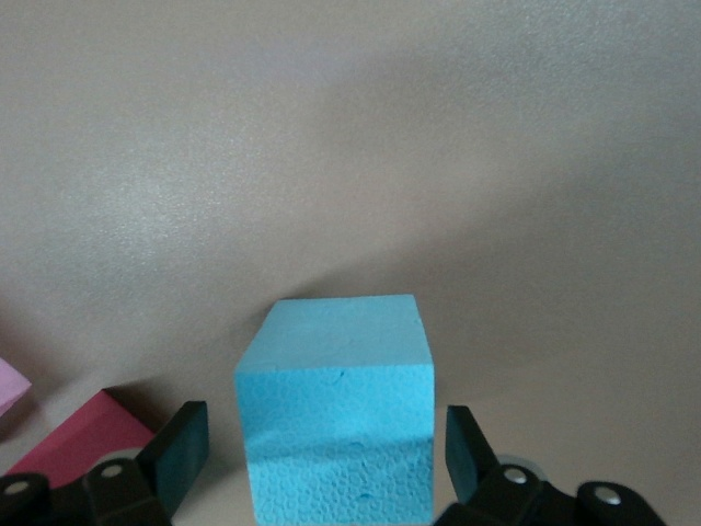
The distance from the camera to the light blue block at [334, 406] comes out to 5.0 in.
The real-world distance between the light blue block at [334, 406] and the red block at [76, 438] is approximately 4.8 in.
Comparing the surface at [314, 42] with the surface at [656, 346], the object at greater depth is the surface at [656, 346].
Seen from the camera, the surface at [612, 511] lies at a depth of 3.6 in.
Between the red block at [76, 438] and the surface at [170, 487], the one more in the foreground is the surface at [170, 487].
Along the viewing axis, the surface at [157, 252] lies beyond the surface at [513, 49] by 1.1 in.
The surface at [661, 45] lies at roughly 5.9 in from the camera.
